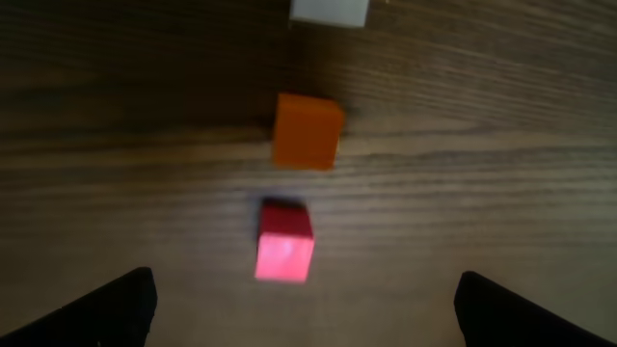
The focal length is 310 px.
the orange cube at [308, 130] range from camera (cm) = 12
the pink cube at [284, 253] z-depth (cm) = 14
point [587, 311] camera depth (cm) = 23
line length point [587, 311] to point [78, 303] (cm) = 31
point [319, 267] or point [134, 332] farther away = point [319, 267]
point [426, 70] z-depth (cm) = 15
estimated 3D distance, the pink cube at [284, 253] to the orange cube at [308, 130] (cm) = 6
point [579, 167] z-depth (cm) = 18
